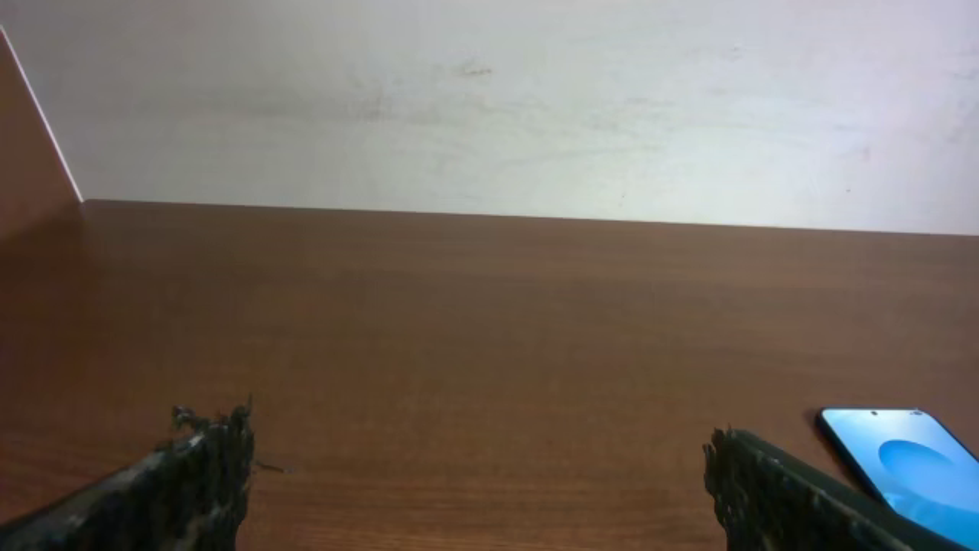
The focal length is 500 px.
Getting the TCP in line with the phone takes 26 centimetres right and 16 centimetres down.
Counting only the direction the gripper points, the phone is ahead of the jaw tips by 15 centimetres.
